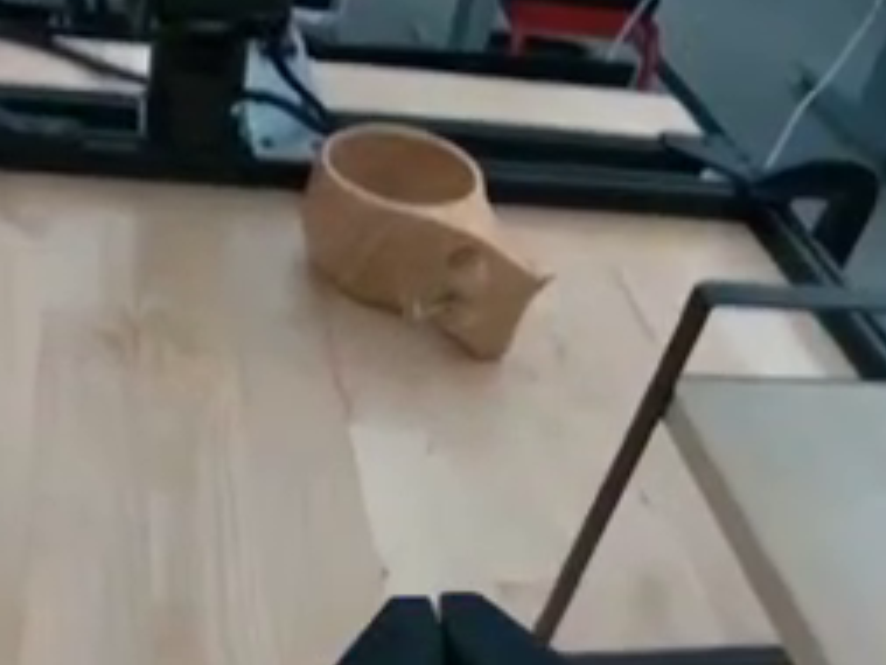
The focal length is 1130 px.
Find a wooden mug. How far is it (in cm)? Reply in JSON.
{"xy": [397, 215], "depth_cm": 55.7}
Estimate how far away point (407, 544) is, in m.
0.476
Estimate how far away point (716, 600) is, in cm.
48.0
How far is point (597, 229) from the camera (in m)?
0.702
